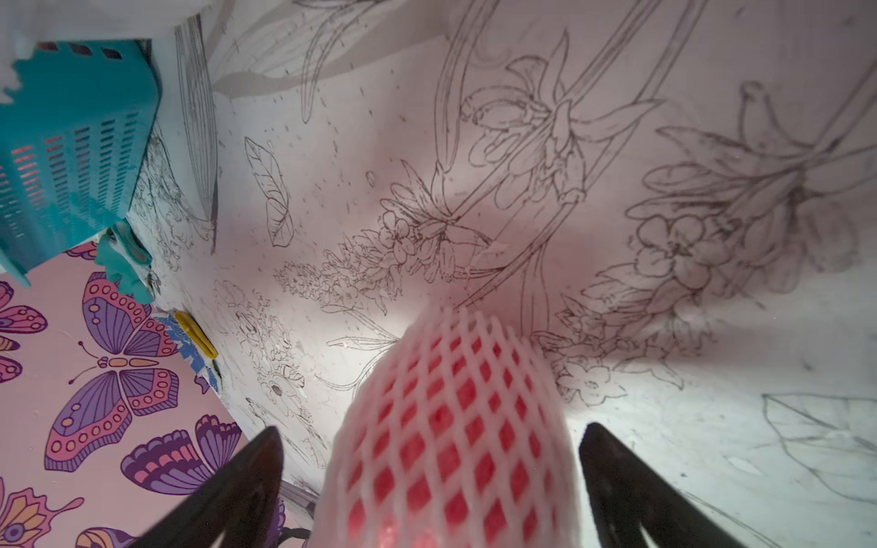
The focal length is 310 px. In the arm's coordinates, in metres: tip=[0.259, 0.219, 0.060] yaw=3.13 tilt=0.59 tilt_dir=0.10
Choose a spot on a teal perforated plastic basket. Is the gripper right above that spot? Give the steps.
Teal perforated plastic basket: at (77, 118)
Going straight down, the gripper lands at: (432, 444)
Gap right in the image ~ -0.235 m
Gap up in the image ~ 0.073 m
Image right, in the arm's axes = (cos(yaw), sin(yaw)) = (cos(3.13), sin(3.13)) = (-1.000, 0.012)
Image up, in the arm's axes = (-sin(yaw), cos(yaw)) = (-0.012, -1.000)
Move = gap right * image right + gap up * image up = -0.235 * (-1.000, 0.012) + 0.073 * (-0.012, -1.000) = (0.234, -0.076) m
Target = tip + move = (0.259, 0.219) + (0.234, -0.076) = (0.493, 0.143) m
Distance to move = sqrt(0.234**2 + (-0.076)**2) = 0.246 m
Lined up (within 0.02 m)? 0.246 >= 0.02, so no
